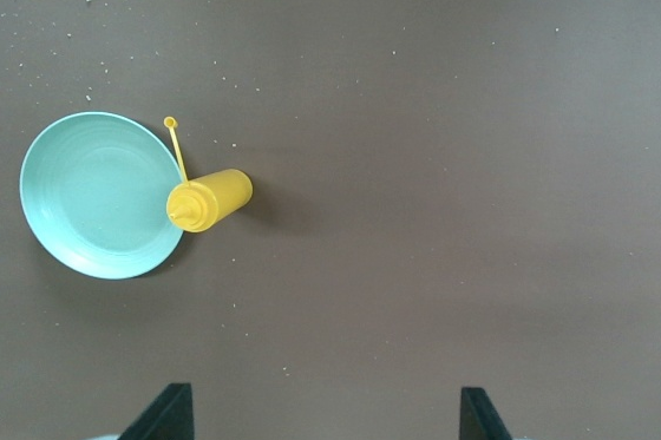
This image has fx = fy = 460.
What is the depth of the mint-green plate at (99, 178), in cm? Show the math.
Physical size ≈ 19.6 cm
Edge pixels: (100, 112), (100, 277)
Size in pixels = 277 − 112 = 165 px
Depth = focal length × physical size ÷ size in pixels = 460 × 19.6 ÷ 165 = 54.6 cm
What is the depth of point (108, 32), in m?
0.517
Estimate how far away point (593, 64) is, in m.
0.519
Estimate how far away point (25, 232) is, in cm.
56.7
